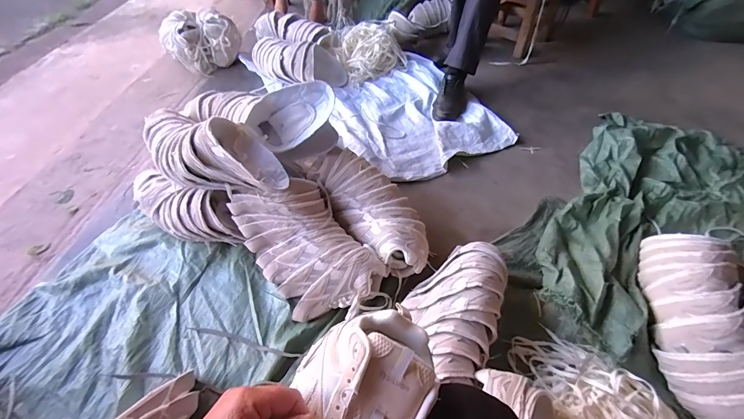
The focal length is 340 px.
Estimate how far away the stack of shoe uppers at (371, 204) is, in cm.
87.2
